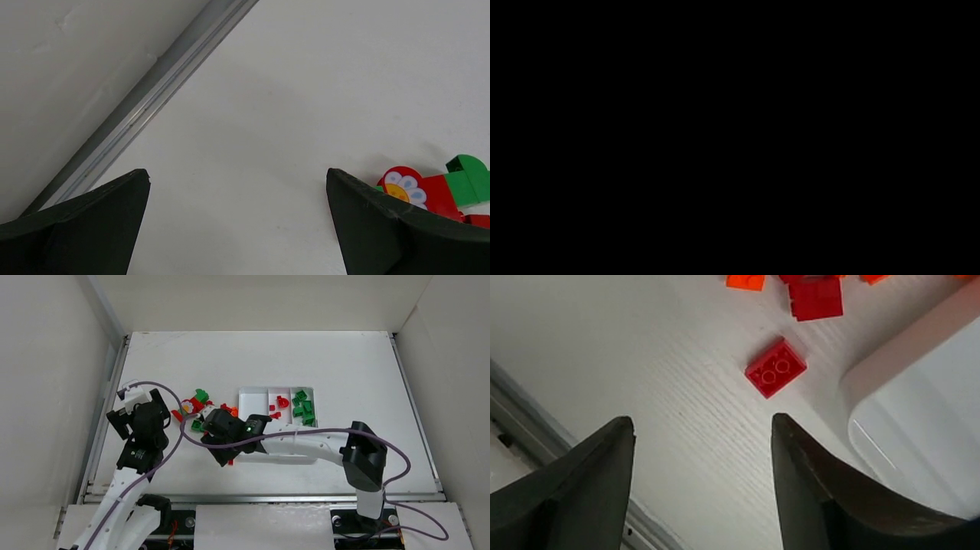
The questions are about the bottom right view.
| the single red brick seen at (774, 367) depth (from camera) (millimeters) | 218 |
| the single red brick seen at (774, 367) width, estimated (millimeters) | 24 |
